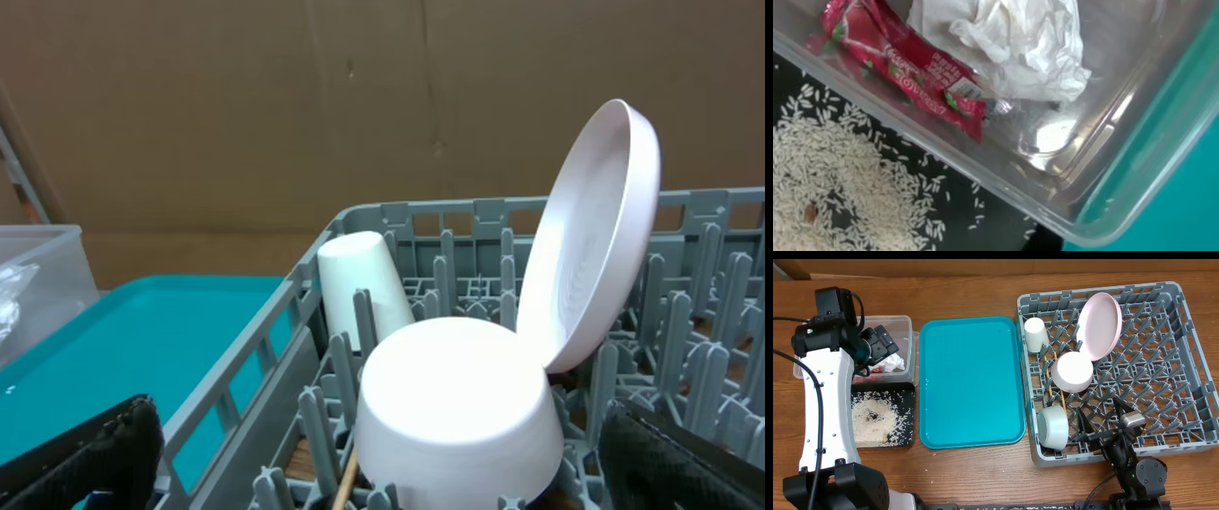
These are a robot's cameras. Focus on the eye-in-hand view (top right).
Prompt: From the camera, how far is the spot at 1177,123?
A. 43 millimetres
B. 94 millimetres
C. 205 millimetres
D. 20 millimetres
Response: C

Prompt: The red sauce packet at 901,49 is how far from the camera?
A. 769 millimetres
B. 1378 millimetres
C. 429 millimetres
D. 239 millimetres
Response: D

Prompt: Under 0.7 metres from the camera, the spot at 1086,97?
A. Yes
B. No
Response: A

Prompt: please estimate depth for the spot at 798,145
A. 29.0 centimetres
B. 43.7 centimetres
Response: A

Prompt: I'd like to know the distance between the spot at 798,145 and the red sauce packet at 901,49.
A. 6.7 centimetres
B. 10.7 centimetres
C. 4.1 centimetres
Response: B

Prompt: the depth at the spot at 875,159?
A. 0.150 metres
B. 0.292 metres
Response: B

